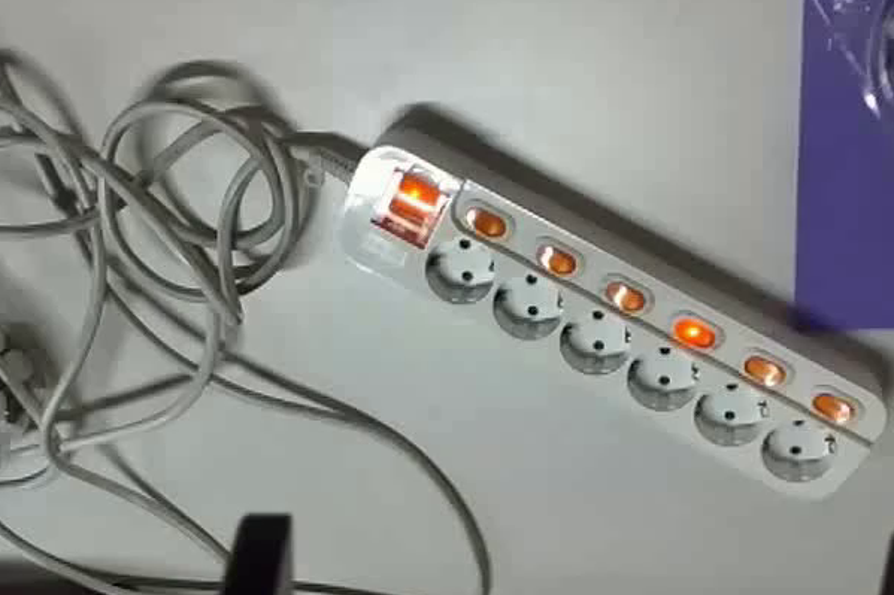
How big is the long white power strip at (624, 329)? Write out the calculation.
True size ~ 31.5 cm
Opposite edges: (352, 180), (862, 459)
Apparent size = sqrt((862 - 352)**2 + (459 - 180)**2) = 581 px
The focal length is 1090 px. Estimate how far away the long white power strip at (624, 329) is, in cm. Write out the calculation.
Distance = focal length * true size / apparent size = 1090 * 31.5 / 581 = 59.1 cm
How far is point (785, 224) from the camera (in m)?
0.581
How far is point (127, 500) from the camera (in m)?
0.800
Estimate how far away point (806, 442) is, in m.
0.605
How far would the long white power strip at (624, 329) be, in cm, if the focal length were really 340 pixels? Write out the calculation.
Distance = focal length * true size / apparent size = 340 * 31.5 / 581 = 18.4 cm
